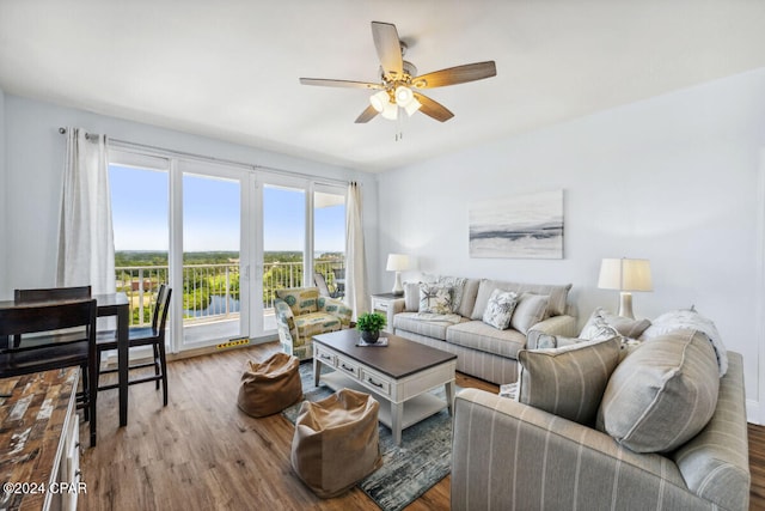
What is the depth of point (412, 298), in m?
4.062
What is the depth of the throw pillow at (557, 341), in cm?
200.6
